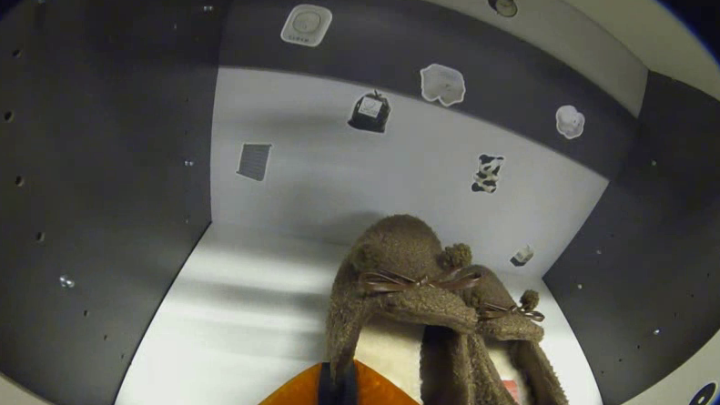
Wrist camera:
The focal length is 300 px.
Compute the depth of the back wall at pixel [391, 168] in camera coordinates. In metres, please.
roughly 0.280 m
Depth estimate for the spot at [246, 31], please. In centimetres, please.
roughly 19.5 cm
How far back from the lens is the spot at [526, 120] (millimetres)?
roughly 259 mm
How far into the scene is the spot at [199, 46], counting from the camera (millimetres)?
roughly 167 mm
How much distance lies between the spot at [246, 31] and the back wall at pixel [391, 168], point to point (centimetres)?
roughly 19.9 cm
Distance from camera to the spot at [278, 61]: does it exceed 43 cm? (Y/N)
N
